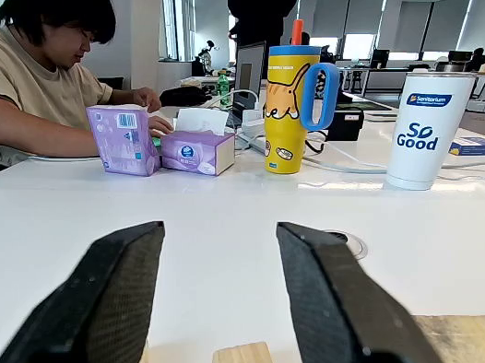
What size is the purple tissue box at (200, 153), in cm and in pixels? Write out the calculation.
Real size ≈ 14.3 cm
Edges: (161, 152), (234, 154)
Apparent size = √((234 - 161)² + (154 - 152)²) = 73 px
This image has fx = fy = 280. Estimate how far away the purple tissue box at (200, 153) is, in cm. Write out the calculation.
Depth = focal length × real size / apparent size = 280 × 14.3 / 73 = 54.8 cm
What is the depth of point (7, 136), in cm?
59.3
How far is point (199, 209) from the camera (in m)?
0.400
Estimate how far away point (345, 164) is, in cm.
56.2
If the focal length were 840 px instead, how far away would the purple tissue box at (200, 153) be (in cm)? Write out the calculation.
Depth = focal length × real size / apparent size = 840 × 14.3 / 73 = 164.5 cm
